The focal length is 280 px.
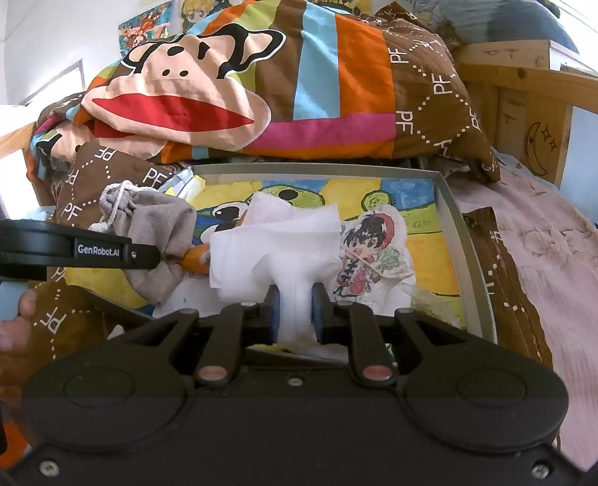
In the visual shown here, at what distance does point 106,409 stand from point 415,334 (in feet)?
0.264

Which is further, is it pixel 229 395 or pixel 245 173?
pixel 245 173

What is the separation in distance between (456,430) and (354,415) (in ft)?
0.067

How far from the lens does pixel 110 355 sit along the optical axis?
0.052 m

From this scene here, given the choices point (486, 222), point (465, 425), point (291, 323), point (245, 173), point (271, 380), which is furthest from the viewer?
point (245, 173)

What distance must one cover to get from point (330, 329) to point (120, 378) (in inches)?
2.68

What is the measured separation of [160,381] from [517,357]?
86 mm

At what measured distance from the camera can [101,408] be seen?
35mm

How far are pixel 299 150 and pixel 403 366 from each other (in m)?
0.386

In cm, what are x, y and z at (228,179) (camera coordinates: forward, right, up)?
(41.7, -11.4, 7.1)

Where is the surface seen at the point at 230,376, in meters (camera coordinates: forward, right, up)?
(0.054, -0.016, -0.034)

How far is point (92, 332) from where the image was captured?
19.2cm

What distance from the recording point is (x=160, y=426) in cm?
3.5

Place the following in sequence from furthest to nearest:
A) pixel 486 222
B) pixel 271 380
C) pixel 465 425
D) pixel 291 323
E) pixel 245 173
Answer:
pixel 245 173, pixel 486 222, pixel 291 323, pixel 271 380, pixel 465 425

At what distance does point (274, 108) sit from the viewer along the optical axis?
40.4 cm

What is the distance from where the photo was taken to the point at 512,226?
275mm

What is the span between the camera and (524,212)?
296 mm

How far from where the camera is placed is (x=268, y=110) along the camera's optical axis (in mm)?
404

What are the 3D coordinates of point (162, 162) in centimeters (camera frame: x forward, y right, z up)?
(42.7, -24.2, 11.0)

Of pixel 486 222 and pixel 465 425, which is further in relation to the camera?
pixel 486 222

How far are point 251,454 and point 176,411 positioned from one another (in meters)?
0.017

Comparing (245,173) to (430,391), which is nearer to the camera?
(430,391)

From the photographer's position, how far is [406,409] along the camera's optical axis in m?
0.042
